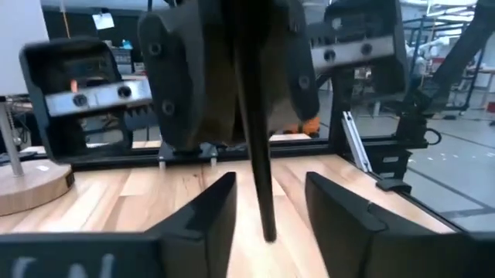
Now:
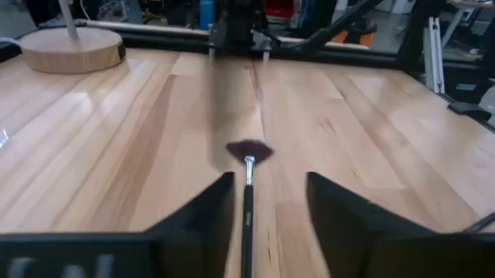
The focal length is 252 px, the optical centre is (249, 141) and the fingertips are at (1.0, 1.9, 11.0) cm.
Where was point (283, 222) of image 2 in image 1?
out of view
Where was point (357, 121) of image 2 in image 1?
[299, 218]
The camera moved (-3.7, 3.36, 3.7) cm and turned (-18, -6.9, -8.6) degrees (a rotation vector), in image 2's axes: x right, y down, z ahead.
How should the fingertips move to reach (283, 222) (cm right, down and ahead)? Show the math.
Match in image 1: out of view, so can't triangulate
Depth by eye ≈ 19.6 cm
Right of the camera = (x − centre x) × depth / focal length = (283 − 249) × 19.6 / 252 = 2.6 cm
Down from the camera = (y − centre y) × depth / focal length = (222 − 141) × 19.6 / 252 = 6.3 cm
From the fingertips = (right, down, depth) − fingertips = (2.6, 6.3, 19.6) − (1.0, 1.9, 11.0) = (1.6, 4.4, 8.6) cm
Between the fingers? no
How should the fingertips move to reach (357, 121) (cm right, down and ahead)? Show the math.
Match in image 1: (299, 218)
Lens distortion: small
Corrected for the turn = (299, 218) rotated by (18, 6.9, 8.6) degrees = (322, 146)
Disparity in x = 322 − 357 = -35 px
Pixels from centre = 322 − 249 = 73 px
Depth = (focal length × move right − pixels from centre × move ahead) / disparity = (252 × (-3.7) − 73 × 3.7) / (-35) = (-932.4 − 270.1) / (-35) = -1202.5 / (-35) = 34.4 cm
Right of the camera = (x − centre x) × depth / focal length = (357 − 249) × 34.4 / 252 = 14.7 cm
Down from the camera = (y − centre y) × depth / focal length = (121 − 141) × 34.4 / 252 = -2.7 cm
From the fingertips = (right, down, depth) − fingertips = (14.7, -2.7, 34.4) − (1.0, 1.9, 11.0) = (13.7, -4.6, 23.4) cm
Between the fingers? no
